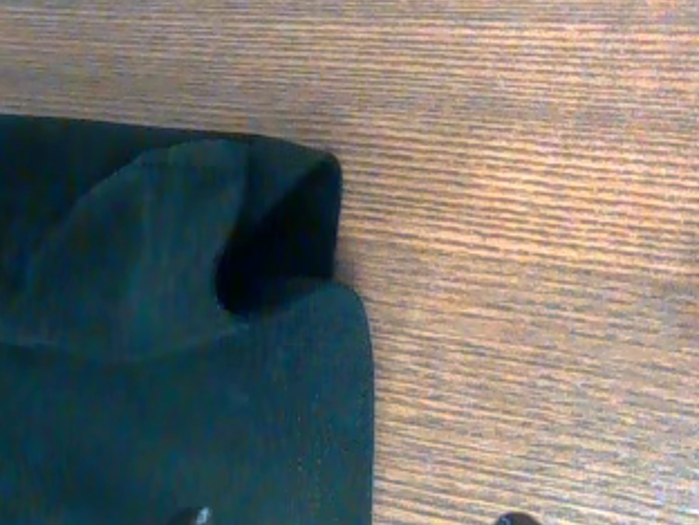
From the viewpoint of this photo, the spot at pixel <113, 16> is 22.9 centimetres away.
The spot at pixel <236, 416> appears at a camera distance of 20.1 centimetres.
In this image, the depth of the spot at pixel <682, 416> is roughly 17.9 centimetres.
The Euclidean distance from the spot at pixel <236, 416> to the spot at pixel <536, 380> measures 8.2 centimetres.
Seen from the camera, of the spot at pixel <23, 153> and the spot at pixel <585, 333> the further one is the spot at pixel <23, 153>.
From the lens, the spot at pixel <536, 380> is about 18.7 centimetres away.
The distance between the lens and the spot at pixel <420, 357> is 19.4 centimetres.
